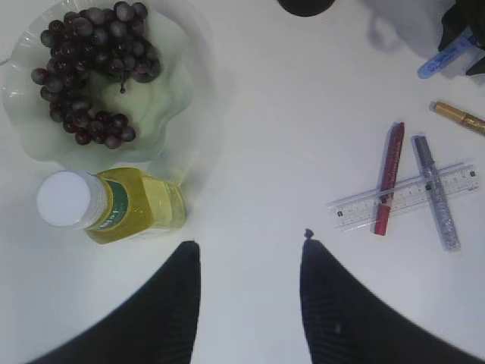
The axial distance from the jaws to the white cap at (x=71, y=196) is 0.12 metres.
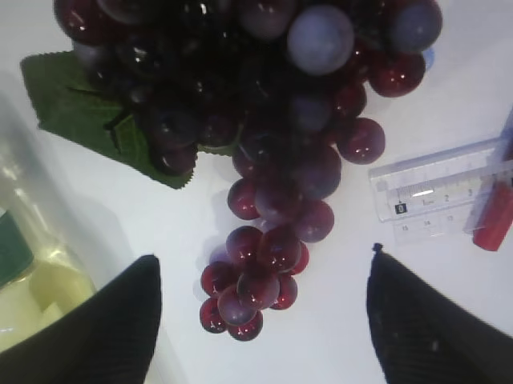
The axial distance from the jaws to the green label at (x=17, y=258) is 0.06 metres.
